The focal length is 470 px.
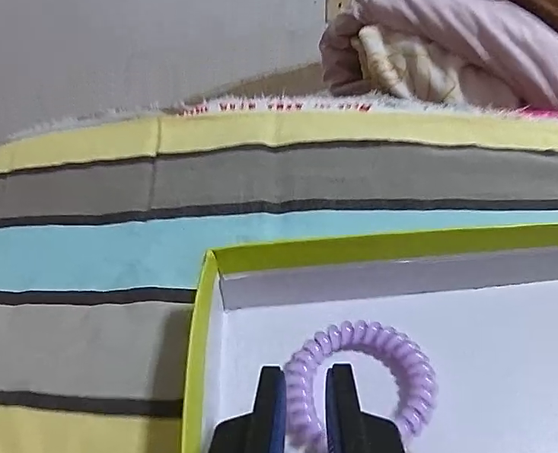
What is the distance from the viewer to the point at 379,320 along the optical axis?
6.92 inches

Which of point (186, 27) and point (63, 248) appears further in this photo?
point (186, 27)

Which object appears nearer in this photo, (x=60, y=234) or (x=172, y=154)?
(x=60, y=234)

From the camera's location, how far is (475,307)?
0.177 m

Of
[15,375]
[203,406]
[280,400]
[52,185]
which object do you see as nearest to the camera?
[280,400]

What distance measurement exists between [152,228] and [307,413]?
0.120m

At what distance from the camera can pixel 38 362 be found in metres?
0.168

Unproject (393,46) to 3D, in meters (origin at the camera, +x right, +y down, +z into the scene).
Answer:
(0.135, -0.220, 0.527)

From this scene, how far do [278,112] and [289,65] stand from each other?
3.480 ft

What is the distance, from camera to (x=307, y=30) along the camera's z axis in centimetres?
123.4

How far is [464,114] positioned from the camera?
0.931 ft

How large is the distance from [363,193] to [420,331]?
8.4 cm

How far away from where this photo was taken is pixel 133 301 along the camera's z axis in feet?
0.622

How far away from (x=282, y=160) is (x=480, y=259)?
0.399ft

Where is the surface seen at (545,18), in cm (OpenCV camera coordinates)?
(31.1, -25.4, 45.2)

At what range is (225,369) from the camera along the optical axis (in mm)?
163

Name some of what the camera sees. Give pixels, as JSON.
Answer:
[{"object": "purple spiral band", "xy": [371, 344]}]

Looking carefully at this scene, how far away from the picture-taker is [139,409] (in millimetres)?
154
